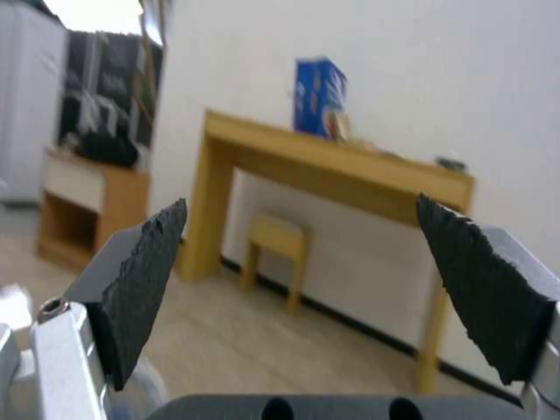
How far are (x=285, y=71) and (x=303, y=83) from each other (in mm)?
492

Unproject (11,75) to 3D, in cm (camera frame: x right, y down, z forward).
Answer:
(-189.3, -70.9, 198.7)

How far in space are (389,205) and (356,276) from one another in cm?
45.0

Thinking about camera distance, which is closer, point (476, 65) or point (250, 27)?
point (476, 65)

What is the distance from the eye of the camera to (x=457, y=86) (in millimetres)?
1594

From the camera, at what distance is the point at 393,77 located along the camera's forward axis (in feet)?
5.672

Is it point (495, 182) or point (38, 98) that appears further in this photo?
point (38, 98)

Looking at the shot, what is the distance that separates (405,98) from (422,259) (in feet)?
2.413

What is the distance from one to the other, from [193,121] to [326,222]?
4.224ft

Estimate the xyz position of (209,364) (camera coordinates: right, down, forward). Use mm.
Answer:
(-293, 478, 1158)

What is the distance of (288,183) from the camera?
1.977 m

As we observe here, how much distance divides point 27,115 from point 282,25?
6.267ft

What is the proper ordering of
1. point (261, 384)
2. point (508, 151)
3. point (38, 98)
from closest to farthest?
point (261, 384) → point (508, 151) → point (38, 98)

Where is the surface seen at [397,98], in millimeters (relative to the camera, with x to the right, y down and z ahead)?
(717, -511, 1721)

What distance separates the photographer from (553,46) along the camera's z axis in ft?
4.687

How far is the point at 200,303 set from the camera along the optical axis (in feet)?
5.276

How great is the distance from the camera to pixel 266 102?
207.8 cm

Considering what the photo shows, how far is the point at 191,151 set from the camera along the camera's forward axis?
7.810 feet

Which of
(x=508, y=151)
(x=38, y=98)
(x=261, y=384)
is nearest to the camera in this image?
(x=261, y=384)

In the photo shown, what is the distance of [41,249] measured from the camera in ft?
5.008

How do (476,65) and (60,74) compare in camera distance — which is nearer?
(476,65)

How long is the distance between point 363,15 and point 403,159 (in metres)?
0.929

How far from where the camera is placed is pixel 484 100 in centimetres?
154.3
